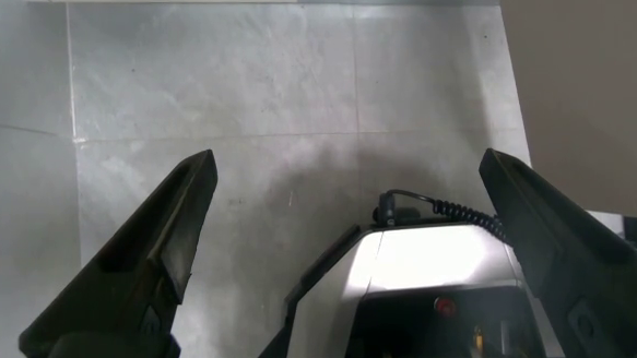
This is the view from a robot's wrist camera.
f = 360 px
Q: For the surface at (294,261) and the surface at (311,313), whose distance to the camera is larger?
A: surface at (294,261)
Q: Next, the distance between the surface at (407,143) and the surface at (311,313). (Unit: m) Roughly is fine. Number only.
A: 0.41
Q: How far from the surface at (446,337) is the surface at (294,261)? (Unit: m) Roughly is fine. Number only.
A: 0.33
Q: please estimate depth for the surface at (217,31)
(Unit: m) Roughly is fine. Number only.
A: 0.70
